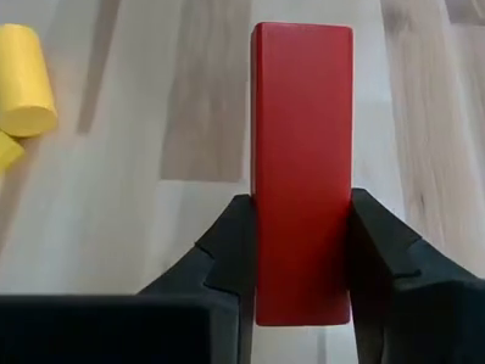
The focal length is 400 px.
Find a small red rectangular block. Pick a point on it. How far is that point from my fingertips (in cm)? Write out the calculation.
Where the fingertips would meet: at (281, 214), depth ≈ 10.9 cm
Small red rectangular block: at (302, 52), depth ≈ 9.8 cm
Forward = object depth - fingertip depth = 9.8 - 10.9 = -1.1 cm
Right of the fingertips ≈ 0.4 cm
Down from the fingertips ≈ -4.2 cm
Total distance = √(forward² + right² + down²) = √((-1.1)² + 0.4² + (-4.2)²) = 4.4 cm
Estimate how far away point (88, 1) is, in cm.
27.2
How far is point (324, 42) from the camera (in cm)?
9.8
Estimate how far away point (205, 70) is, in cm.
24.7
